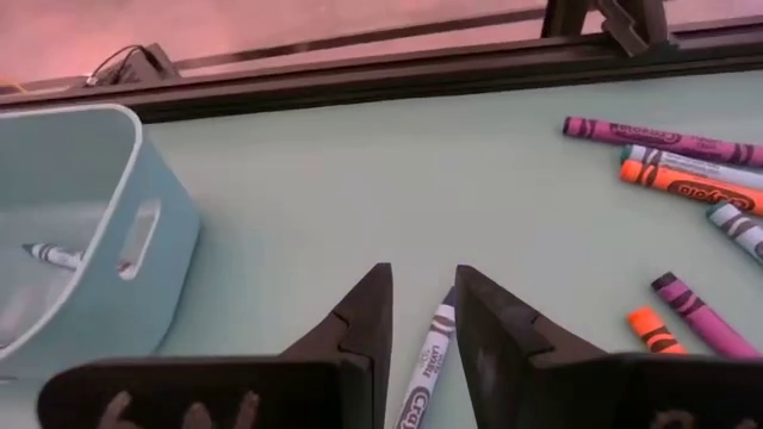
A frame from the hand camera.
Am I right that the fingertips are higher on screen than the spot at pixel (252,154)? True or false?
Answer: false
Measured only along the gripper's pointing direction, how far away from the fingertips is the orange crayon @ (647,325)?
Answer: 1.7 centimeters
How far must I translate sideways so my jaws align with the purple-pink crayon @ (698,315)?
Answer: 9.8 centimeters right
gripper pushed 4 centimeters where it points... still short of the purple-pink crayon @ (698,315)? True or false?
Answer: false
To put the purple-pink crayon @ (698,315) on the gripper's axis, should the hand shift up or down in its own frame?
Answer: down
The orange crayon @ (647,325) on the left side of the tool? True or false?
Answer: false
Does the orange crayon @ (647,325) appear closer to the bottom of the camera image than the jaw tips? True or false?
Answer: true
